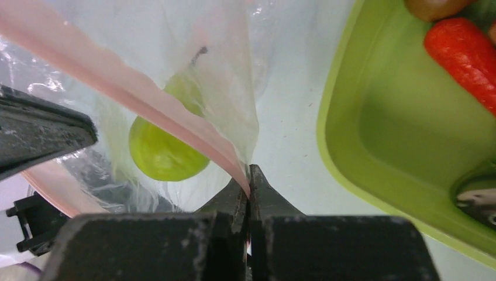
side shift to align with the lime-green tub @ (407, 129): Right by 0.165 meters.
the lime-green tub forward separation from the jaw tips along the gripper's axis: 0.095 meters.
